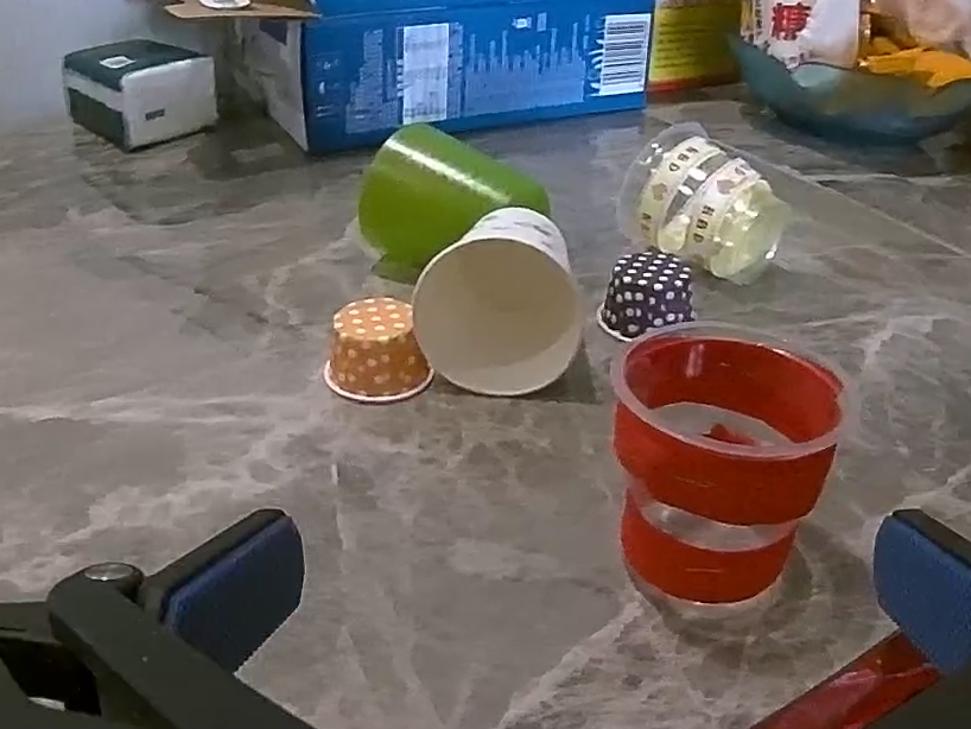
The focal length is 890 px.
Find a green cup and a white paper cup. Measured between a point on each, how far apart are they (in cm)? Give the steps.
Green cup: pixel (431, 188), depth ≈ 43.4 cm
White paper cup: pixel (497, 305), depth ≈ 36.1 cm
Gap in the image plane ≈ 7.2 cm
Depth gap = 43.4 − 36.1 = 7.3 cm
Distance = √(gap in the image plane² + depth gap²) = √(7.2² + 7.3²) = 10.3 cm
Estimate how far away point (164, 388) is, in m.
0.360
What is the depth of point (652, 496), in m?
0.257
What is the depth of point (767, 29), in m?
0.682
